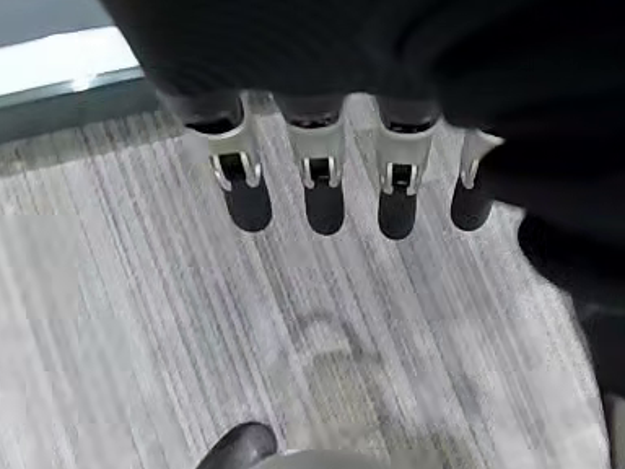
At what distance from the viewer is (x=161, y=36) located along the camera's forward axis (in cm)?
9.0

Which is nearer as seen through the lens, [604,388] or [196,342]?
[604,388]

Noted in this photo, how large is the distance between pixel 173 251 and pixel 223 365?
149mm

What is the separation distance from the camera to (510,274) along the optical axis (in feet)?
2.16

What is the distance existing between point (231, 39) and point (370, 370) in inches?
22.10

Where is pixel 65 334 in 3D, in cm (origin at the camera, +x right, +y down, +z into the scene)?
(-27.0, 11.5, 61.0)

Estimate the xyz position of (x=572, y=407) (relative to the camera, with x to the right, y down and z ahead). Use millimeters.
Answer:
(337, 224, 599)

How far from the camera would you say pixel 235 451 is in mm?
544

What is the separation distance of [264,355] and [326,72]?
21.64 inches

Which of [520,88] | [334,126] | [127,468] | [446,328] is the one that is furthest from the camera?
[446,328]

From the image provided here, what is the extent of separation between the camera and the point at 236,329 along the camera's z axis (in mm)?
618

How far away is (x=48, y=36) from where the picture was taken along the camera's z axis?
1.865 ft

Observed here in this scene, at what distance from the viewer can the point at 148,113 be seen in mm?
702

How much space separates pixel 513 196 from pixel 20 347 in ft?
2.12

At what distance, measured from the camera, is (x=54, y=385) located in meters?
0.59

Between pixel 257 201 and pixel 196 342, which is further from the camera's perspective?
pixel 196 342

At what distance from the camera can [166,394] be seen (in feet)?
1.94

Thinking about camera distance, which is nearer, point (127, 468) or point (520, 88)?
point (520, 88)

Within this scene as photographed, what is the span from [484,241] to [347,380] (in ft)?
0.87

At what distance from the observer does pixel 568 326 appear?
0.64m

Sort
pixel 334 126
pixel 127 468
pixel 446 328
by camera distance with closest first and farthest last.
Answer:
pixel 334 126 < pixel 127 468 < pixel 446 328

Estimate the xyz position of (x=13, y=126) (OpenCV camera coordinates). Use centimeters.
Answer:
(-30.7, -10.6, 62.5)

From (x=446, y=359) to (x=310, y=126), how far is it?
523 millimetres
